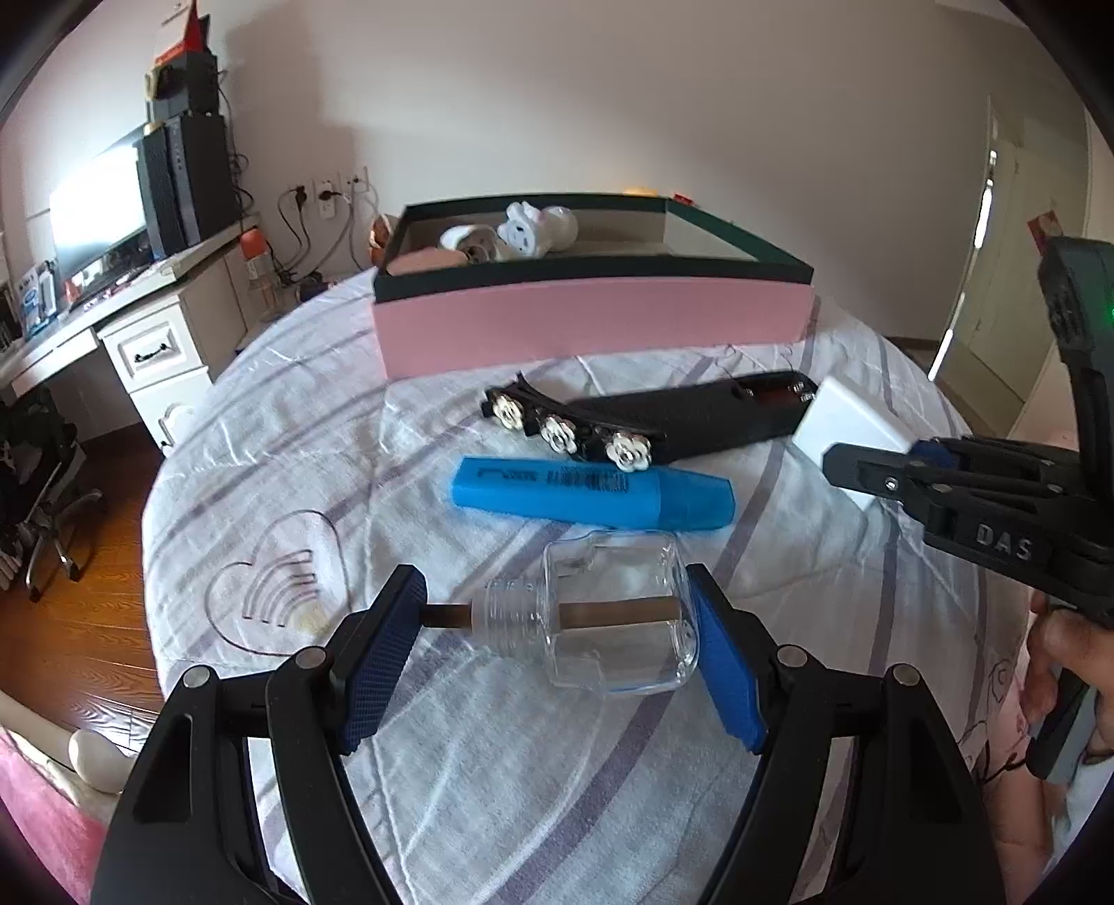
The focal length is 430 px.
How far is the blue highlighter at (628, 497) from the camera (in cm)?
15.6
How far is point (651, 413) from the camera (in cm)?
18.4
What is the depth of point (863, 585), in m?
0.124
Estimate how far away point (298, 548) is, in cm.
13.6
